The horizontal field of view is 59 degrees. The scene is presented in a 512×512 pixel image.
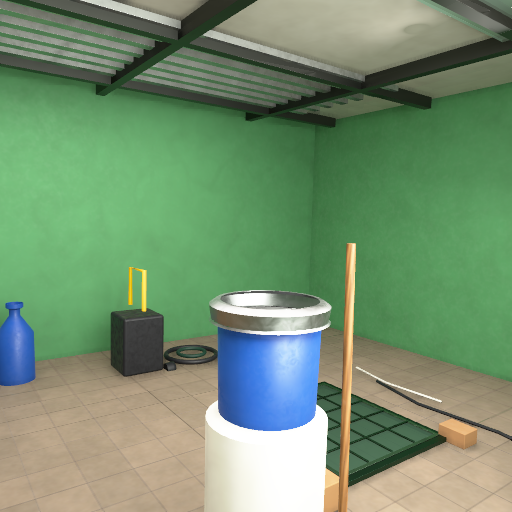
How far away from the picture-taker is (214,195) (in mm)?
6330

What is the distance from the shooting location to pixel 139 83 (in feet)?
16.49

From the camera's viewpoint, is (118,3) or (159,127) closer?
(118,3)

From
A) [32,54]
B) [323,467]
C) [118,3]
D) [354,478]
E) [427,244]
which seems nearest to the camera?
[323,467]

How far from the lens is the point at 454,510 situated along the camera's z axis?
2716mm

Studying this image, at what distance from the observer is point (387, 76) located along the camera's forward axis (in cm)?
449.6

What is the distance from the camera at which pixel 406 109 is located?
590.1cm

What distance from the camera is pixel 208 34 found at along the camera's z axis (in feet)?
11.97

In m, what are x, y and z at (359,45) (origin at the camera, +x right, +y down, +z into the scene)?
(0.892, -1.814, 3.931)

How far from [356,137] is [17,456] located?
5578mm

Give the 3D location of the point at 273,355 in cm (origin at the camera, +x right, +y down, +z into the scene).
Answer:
(6.9, 39.4, 180.8)

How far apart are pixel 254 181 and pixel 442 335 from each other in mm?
3291

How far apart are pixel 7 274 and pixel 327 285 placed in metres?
4.43

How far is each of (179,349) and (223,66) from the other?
3214 mm

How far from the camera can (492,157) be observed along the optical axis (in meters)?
5.02

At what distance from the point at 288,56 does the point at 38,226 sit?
3225 mm

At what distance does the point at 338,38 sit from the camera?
12.436 ft

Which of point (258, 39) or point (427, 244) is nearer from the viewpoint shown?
point (258, 39)

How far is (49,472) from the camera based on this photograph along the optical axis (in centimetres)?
299.3

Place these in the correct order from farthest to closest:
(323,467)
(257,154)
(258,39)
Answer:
(257,154)
(258,39)
(323,467)

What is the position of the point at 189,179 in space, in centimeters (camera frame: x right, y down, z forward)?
(-88.7, -102.1, 608.6)

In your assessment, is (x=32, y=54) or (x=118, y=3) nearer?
(x=118, y=3)

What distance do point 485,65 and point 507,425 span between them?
10.792 ft
